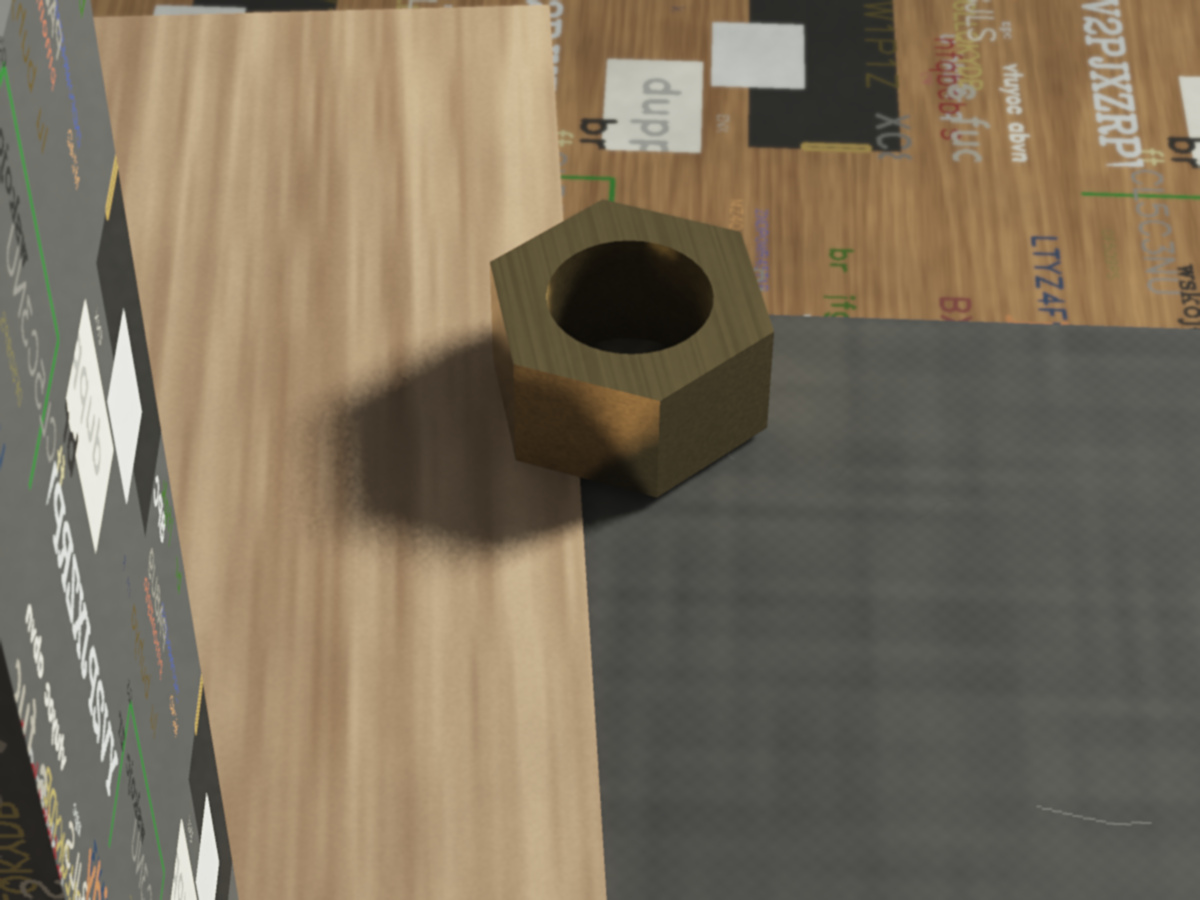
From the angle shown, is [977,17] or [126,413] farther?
[977,17]

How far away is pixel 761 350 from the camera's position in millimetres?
383

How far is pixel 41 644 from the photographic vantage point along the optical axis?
0.678ft

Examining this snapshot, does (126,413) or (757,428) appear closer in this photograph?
(126,413)

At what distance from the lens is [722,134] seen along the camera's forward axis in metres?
1.41

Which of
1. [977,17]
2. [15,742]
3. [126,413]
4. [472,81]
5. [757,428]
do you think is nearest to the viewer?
[15,742]

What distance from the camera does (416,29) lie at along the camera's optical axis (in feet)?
1.53

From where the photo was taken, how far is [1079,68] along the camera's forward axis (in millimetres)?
1449

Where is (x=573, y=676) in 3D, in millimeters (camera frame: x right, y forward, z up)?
(-4, 364, -31)

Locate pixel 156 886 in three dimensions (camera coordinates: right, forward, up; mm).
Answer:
(-44, 263, -44)

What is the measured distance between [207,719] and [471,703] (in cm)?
6.7

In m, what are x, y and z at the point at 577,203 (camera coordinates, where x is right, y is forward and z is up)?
(-0.012, 1.368, 0.128)

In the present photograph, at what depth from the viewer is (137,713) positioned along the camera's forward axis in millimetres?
252

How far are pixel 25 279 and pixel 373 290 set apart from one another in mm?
218

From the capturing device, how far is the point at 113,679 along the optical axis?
0.783ft

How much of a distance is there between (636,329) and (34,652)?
21.4 centimetres

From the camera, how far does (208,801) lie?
0.984 ft

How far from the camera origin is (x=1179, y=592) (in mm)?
377

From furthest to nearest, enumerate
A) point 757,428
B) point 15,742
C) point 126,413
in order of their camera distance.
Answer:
point 757,428
point 126,413
point 15,742

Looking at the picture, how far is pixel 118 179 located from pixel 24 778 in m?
0.06

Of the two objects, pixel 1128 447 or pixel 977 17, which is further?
pixel 977 17

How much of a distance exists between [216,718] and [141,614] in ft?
0.35
